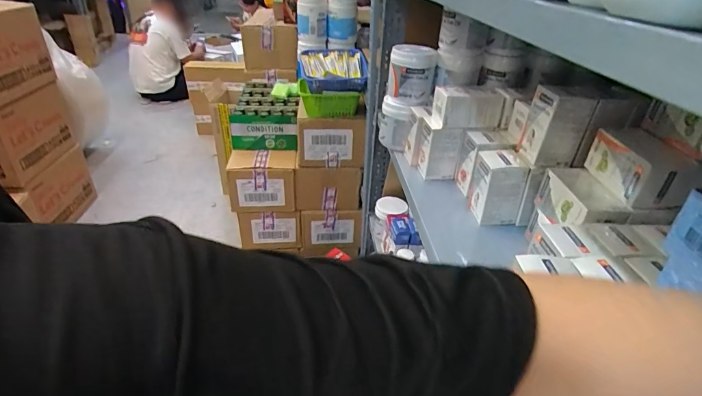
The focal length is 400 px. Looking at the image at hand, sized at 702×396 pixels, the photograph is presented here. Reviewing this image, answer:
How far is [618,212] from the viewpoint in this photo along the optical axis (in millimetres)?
455

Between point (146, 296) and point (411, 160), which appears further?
point (411, 160)

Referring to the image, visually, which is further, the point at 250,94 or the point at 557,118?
the point at 250,94

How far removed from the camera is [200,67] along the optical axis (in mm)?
2328

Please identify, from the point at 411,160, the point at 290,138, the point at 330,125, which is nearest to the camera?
the point at 411,160

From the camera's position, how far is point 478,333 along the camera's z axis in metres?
0.194

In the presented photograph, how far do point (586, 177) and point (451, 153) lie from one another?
22.6 centimetres

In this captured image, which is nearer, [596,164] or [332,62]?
[596,164]

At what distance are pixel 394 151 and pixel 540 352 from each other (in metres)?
0.635

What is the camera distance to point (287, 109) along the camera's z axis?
4.467ft

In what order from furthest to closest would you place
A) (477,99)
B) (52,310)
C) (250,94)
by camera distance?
1. (250,94)
2. (477,99)
3. (52,310)

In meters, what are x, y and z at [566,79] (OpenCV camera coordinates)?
(0.442, -0.244, 0.814)

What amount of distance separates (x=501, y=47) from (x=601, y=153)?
34.6 cm

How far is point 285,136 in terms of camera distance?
1.342 m

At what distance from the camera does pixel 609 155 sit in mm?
496

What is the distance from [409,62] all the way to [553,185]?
36.8 centimetres

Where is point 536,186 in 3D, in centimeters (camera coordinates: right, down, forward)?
(26.5, -1.7, 56.6)

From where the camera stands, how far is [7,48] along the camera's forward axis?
1.349 m

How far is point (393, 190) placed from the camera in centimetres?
107.8

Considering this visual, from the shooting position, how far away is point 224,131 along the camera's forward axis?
1.734m

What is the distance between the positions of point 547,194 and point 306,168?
847 millimetres

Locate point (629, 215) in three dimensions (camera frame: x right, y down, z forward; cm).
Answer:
(32.0, 2.0, 45.6)

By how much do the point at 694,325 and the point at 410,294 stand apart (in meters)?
0.142
